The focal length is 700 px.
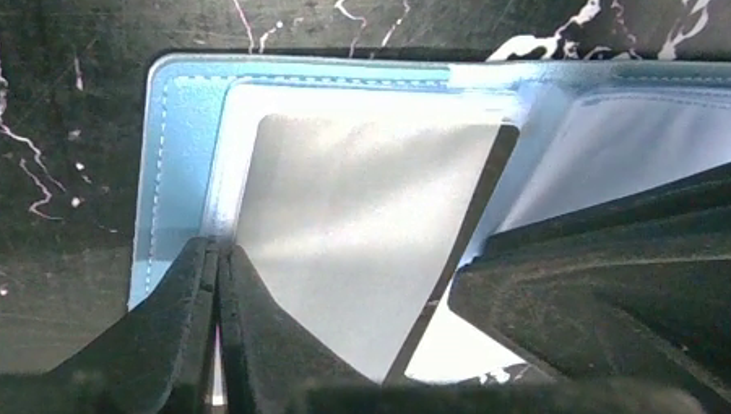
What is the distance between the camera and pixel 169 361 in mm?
82

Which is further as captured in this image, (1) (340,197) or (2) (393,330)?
(2) (393,330)

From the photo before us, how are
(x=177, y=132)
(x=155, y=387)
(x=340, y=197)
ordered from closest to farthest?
(x=155, y=387), (x=177, y=132), (x=340, y=197)

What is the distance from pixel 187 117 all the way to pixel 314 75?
2.5 cm

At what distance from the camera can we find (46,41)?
0.11m

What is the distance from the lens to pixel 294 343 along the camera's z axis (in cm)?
9.2

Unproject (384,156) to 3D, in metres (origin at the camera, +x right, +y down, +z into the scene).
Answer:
(0.003, -0.011, 0.149)

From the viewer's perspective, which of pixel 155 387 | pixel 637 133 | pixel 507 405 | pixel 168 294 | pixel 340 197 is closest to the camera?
pixel 507 405

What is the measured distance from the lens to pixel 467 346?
20.2 centimetres

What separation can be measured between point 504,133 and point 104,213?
0.09 m

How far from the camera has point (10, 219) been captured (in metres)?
0.13

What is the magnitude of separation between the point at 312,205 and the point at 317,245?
12 millimetres

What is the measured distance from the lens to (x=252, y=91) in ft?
0.43

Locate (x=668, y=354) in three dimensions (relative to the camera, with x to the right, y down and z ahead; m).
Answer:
(0.054, 0.027, 0.142)

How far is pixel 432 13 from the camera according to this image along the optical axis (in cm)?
13.6

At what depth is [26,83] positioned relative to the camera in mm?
112

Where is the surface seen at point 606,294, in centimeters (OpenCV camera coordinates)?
(4.6, 1.7, 14.9)

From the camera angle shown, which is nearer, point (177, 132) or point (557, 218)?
point (177, 132)

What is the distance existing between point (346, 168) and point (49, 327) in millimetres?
78

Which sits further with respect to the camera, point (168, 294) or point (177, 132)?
point (177, 132)

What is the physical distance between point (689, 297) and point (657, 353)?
1.3 centimetres

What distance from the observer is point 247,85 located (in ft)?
0.42
